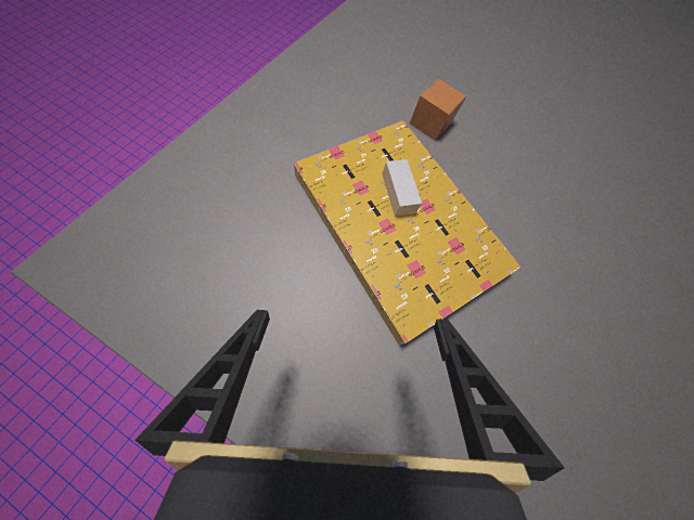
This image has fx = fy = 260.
Query: Is pixel column 608, row 14 nearer to the point the photo was taken from than pixel column 48, row 33?
Result: Yes
Query: In this picture, how far from the camera is pixel column 331, row 0?
Result: 158.4cm
Query: Give me the difference in range between pixel column 662, row 282 and the book located at column 406, row 248, the first being farther.
Result: 5.1cm
